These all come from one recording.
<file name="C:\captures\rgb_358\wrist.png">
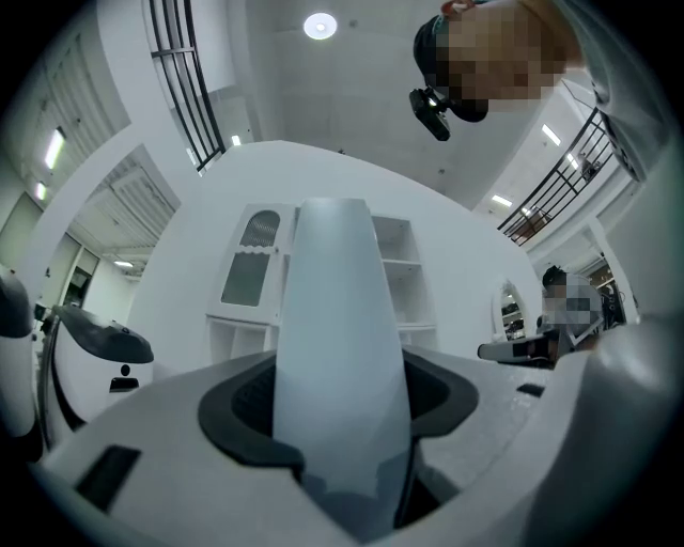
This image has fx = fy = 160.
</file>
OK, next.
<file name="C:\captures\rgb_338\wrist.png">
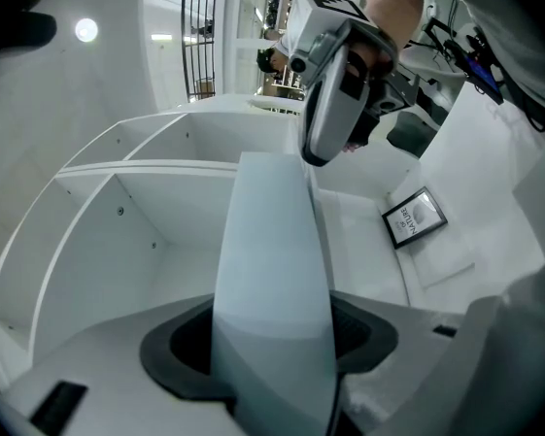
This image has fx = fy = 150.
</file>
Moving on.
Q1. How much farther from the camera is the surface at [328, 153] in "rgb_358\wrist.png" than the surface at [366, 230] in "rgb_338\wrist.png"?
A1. 1.296 metres.

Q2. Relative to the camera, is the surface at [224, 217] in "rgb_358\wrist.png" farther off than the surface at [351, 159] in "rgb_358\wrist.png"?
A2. No.

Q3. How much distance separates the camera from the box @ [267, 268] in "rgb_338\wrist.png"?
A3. 0.092 metres.

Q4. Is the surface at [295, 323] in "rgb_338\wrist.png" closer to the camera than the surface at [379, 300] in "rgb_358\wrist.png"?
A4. Yes.

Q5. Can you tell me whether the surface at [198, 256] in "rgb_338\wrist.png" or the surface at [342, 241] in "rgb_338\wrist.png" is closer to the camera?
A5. The surface at [198, 256] in "rgb_338\wrist.png".

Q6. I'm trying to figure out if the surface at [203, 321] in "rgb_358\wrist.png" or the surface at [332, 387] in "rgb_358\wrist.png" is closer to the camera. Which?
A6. The surface at [332, 387] in "rgb_358\wrist.png".

